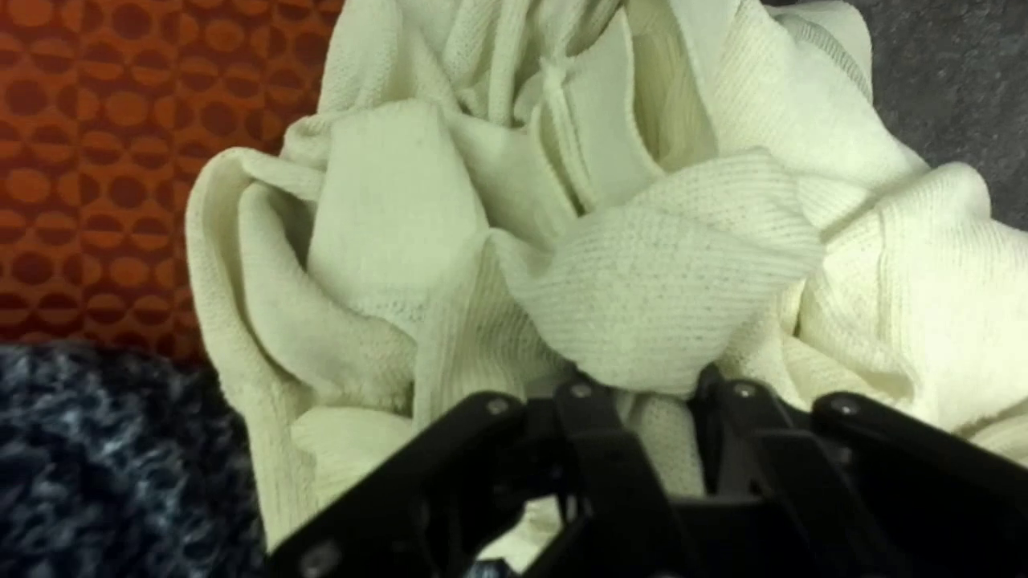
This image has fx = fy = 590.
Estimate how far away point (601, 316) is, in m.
0.138
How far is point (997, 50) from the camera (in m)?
0.730
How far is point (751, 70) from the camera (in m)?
0.190
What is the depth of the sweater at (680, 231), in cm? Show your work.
Physical size ≈ 27.1 cm
Opposite edges: (192, 286), (988, 197)
Size in pixels = √((988 - 192)² + (286 - 197)²) = 801 px
Depth = focal length × physical size / size in pixels = 590 × 27.1 / 801 = 20.0 cm
